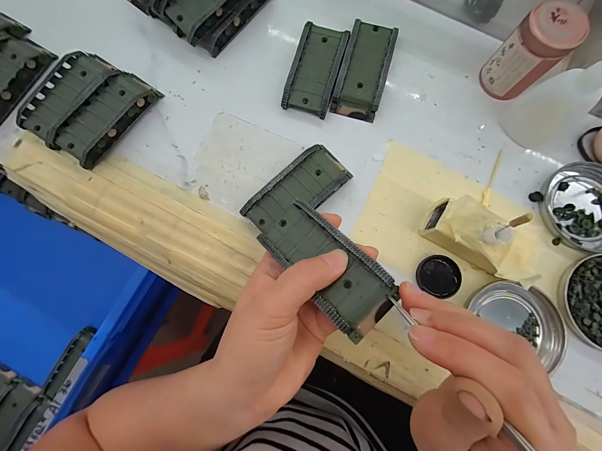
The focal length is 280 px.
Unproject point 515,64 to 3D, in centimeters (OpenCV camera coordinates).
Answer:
(18.1, -13.6, 23.8)

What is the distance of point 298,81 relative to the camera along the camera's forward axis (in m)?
0.268

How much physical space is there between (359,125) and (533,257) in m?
0.180

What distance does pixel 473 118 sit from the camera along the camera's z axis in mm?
270

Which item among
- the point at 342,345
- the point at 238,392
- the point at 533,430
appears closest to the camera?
the point at 533,430

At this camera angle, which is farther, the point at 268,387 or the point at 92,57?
the point at 92,57

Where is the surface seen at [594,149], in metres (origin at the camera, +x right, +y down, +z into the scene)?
(0.269, -0.070, 0.260)

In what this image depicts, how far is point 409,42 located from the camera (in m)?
0.279

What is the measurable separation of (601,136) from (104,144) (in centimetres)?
44.9

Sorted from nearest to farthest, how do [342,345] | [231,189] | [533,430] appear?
1. [533,430]
2. [342,345]
3. [231,189]

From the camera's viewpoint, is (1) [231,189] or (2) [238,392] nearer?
(2) [238,392]

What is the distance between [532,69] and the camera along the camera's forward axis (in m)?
0.239

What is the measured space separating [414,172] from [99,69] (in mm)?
313

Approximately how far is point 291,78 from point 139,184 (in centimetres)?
17.0

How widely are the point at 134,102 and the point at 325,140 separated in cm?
17.8

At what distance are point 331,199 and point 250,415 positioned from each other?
17.4cm

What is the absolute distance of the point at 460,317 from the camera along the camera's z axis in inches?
5.67

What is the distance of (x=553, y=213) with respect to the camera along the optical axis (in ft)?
0.824

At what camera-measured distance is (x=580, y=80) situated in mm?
205

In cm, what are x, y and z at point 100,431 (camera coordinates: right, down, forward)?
(-16.5, 17.0, 23.3)

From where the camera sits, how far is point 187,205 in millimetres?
255

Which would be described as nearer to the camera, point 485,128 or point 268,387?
point 268,387

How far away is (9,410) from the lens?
380 mm
